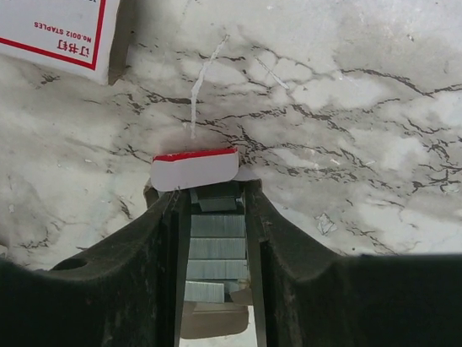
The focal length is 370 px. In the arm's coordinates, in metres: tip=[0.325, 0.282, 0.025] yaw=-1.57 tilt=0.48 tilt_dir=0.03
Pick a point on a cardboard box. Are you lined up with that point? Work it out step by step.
Cardboard box: pixel (27, 0)
Spot straight below the gripper: (217, 186)
Offset right in the image ≈ -0.057 m
Offset up in the image ≈ 0.073 m
Image right, in the arm's axes = (cos(yaw), sin(yaw)) = (cos(-1.57), sin(-1.57)) = (0.001, -1.000)
Image up, in the arm's axes = (-sin(yaw), cos(yaw)) = (1.000, 0.001)
Move = offset right * image right + offset up * image up = -0.057 * (0.001, -1.000) + 0.073 * (1.000, 0.001) = (0.073, 0.057) m
New position = tip + move = (0.325, 0.282) + (0.073, 0.057) = (0.398, 0.339) m
Length of the move = sqrt(0.073^2 + 0.057^2) = 0.093 m
Lined up (within 0.02 m)? 0.093 >= 0.02, so no
